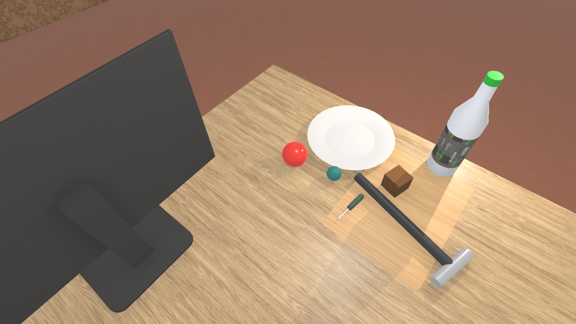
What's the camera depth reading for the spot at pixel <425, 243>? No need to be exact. Somewhere near 71 centimeters.
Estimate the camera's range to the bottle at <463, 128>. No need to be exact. It's roughly 70 centimeters from the lens.
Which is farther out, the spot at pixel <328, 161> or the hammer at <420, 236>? the spot at pixel <328, 161>
